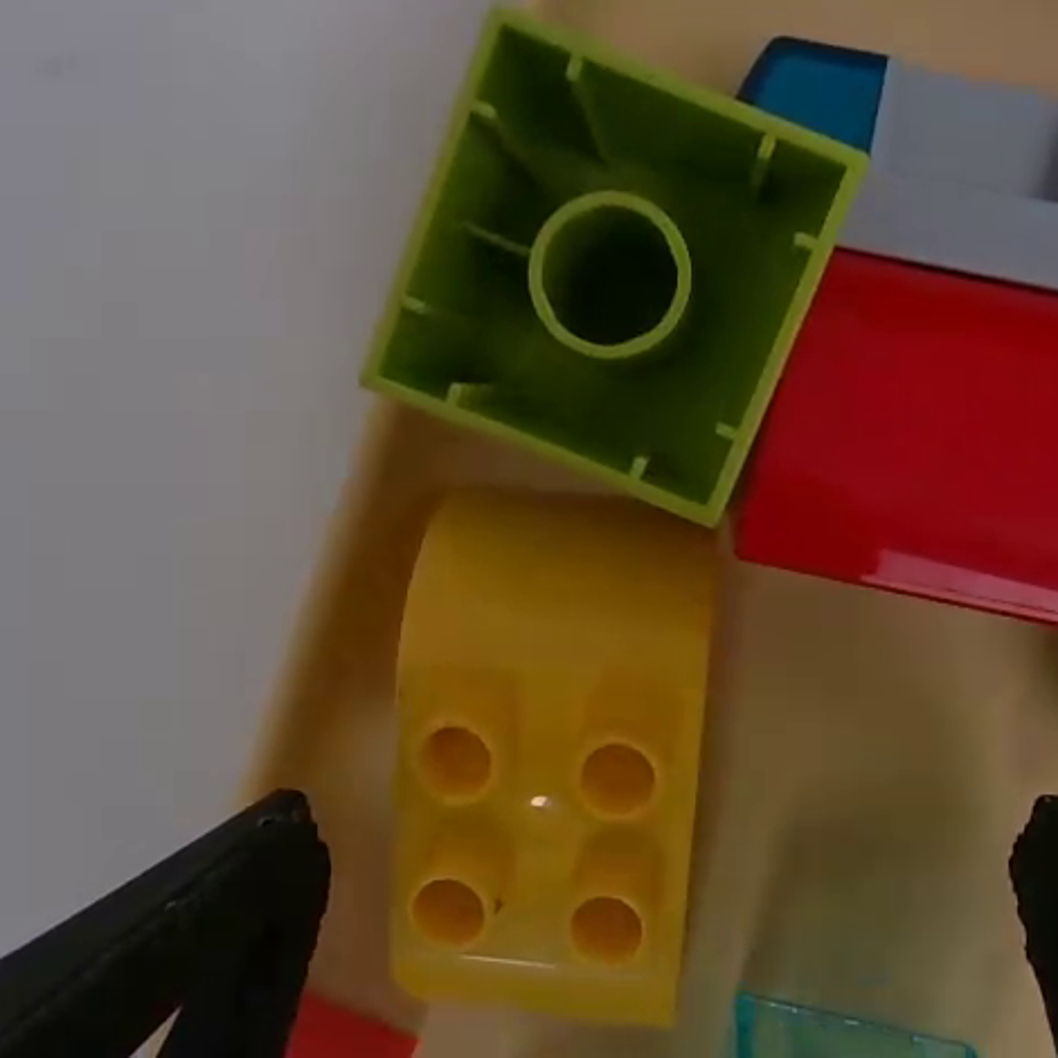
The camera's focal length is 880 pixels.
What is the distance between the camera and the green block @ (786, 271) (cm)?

7cm.

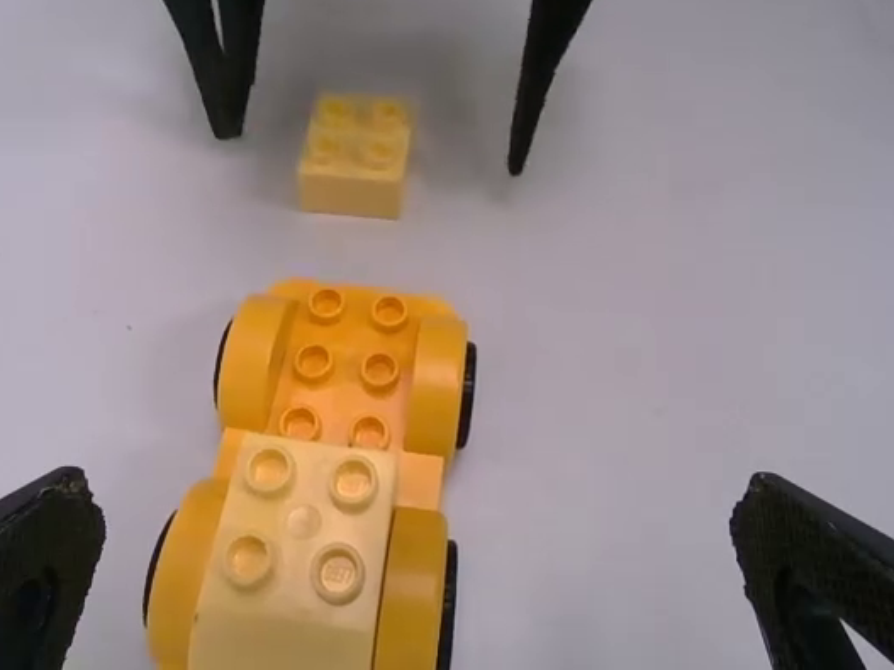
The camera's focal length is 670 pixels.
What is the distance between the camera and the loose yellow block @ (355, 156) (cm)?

20cm.

